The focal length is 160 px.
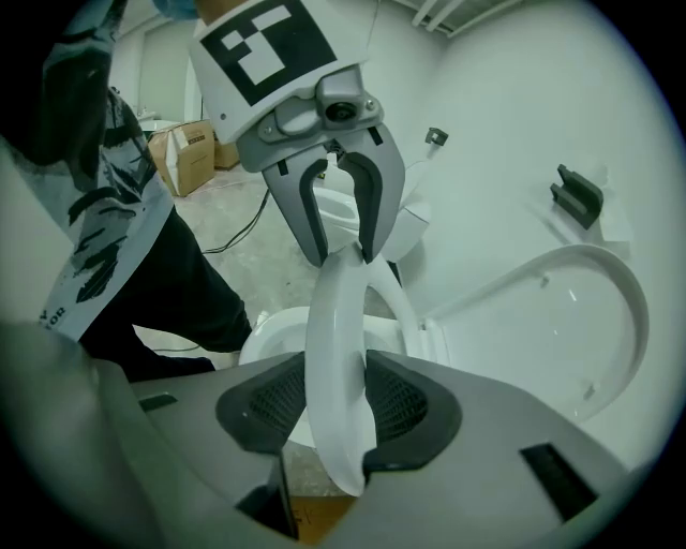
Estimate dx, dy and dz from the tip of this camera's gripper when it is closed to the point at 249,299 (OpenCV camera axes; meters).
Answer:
(-0.482, 0.094, 0.697)

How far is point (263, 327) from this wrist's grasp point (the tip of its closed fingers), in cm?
30.4

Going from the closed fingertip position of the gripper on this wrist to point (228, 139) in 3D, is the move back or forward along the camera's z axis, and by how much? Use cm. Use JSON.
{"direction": "back", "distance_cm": 3.5}

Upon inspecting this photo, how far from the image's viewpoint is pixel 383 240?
137mm

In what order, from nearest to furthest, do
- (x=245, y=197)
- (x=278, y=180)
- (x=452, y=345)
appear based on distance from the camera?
(x=278, y=180), (x=452, y=345), (x=245, y=197)

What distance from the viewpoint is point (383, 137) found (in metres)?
0.095

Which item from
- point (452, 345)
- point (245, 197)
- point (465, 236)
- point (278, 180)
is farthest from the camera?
point (245, 197)

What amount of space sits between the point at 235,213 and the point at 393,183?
4.810 ft

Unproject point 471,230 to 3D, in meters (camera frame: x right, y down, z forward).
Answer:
(0.624, -0.202, 0.638)

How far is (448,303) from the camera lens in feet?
1.448

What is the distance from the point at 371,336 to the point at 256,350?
297mm

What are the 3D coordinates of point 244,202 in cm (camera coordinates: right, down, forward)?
(-87.2, -64.6, 130.0)

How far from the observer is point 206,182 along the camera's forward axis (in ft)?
4.474

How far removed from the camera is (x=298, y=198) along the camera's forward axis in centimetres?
11.2

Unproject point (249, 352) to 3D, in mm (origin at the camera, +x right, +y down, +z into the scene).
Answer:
(-197, 173, 305)

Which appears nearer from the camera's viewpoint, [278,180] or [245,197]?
[278,180]

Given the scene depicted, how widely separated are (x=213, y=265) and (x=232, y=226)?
376mm

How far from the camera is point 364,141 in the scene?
96 millimetres

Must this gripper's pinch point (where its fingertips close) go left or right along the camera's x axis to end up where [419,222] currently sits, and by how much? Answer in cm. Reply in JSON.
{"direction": "right", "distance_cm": 38.5}

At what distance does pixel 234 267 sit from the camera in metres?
0.890

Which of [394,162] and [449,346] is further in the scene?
[449,346]

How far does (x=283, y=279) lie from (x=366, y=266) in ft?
2.808

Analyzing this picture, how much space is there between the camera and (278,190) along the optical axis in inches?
4.22

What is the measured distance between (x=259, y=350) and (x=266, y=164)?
0.353 metres

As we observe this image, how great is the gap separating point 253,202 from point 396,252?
1311mm

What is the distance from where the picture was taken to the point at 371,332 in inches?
17.24

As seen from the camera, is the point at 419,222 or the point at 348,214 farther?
the point at 348,214
